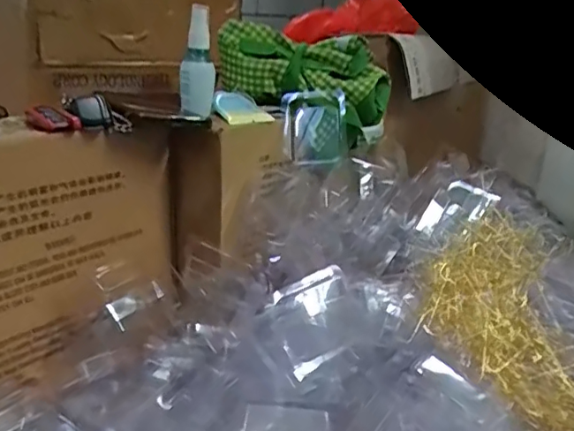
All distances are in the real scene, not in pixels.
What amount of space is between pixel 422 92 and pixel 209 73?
0.307 meters

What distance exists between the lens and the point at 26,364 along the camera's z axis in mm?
540

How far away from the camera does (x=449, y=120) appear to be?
0.885 m

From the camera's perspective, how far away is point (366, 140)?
68.8 centimetres

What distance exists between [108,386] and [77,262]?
0.416 ft

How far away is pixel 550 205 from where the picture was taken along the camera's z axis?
0.986 metres

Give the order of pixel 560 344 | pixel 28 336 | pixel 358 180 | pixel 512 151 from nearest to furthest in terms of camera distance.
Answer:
1. pixel 560 344
2. pixel 28 336
3. pixel 358 180
4. pixel 512 151

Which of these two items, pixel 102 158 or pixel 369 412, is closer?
pixel 369 412

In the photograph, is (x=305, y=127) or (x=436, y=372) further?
(x=305, y=127)

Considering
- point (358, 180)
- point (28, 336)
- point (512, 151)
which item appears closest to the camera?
point (28, 336)

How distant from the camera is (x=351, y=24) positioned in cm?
81.9

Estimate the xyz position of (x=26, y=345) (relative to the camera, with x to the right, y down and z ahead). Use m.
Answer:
(-0.251, 0.126, 0.538)

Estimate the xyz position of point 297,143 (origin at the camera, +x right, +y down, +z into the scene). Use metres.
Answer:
(0.012, -0.088, 0.681)

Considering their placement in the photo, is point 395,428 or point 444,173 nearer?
point 395,428

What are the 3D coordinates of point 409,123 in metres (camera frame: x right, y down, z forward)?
(0.170, -0.128, 0.774)

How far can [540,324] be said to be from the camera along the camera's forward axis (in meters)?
0.463

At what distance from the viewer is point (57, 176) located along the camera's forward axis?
20.41 inches

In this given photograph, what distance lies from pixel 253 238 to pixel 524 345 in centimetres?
33.0

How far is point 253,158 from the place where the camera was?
0.623 meters

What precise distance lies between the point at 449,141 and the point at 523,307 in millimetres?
474

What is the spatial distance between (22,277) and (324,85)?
0.398 meters

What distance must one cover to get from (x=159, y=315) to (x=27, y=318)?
125 millimetres

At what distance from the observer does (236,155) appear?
0.598 meters
